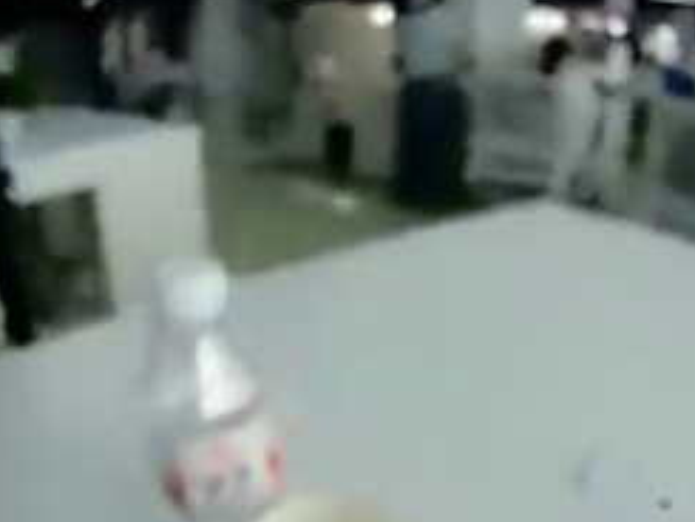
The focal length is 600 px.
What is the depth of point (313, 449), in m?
0.41
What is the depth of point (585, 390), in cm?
47.5
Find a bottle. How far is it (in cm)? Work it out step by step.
Pixel: (214, 441)
Edge pixels: (151, 425), (260, 394)
Span in the image = sqrt((260 - 151)**2 + (425 - 394)**2) = 113 px
Physical span ~ 4.9 cm
Distance = focal length * physical span / span in the image = 600 * 4.9 / 113 = 26.0 cm
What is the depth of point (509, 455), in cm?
40.2
